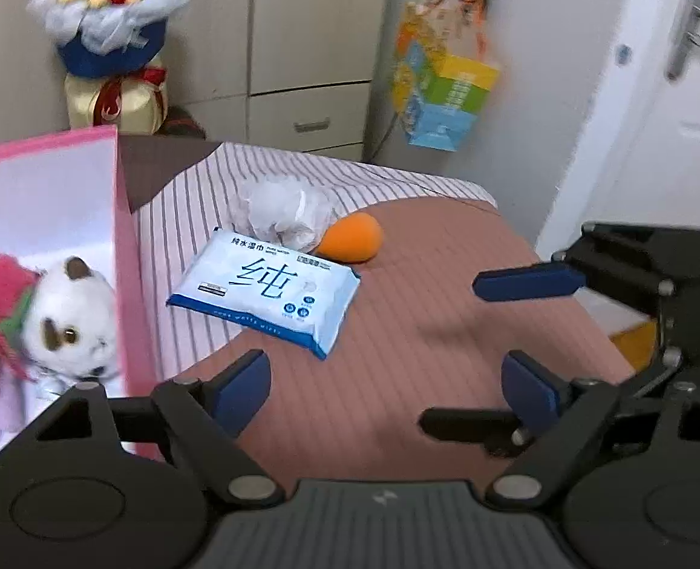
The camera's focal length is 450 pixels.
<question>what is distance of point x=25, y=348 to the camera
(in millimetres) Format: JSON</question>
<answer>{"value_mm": 222}</answer>
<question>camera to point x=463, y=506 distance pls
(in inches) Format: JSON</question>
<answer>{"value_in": 2.2}</answer>
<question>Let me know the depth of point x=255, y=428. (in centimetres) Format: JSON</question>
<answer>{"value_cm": 26.1}</answer>
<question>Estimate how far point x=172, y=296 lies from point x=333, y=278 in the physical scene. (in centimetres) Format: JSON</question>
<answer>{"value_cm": 11.9}</answer>
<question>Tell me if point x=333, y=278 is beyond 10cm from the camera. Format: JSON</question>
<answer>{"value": true}</answer>
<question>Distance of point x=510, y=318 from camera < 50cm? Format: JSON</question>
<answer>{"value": true}</answer>
